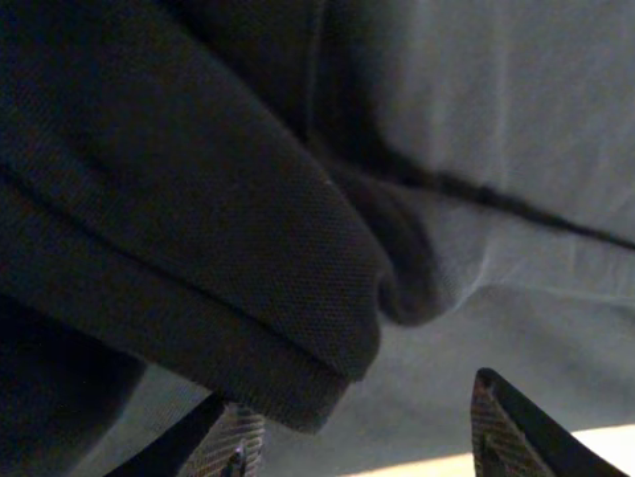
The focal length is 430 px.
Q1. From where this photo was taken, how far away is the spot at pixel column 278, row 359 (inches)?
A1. 3.6

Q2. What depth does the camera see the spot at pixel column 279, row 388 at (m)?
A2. 0.090

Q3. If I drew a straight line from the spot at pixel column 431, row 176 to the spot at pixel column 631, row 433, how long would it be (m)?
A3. 0.210

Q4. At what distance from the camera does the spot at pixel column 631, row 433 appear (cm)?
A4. 22.7

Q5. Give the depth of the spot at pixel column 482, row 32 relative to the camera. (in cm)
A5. 14.2

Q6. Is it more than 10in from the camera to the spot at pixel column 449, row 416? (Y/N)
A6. N.

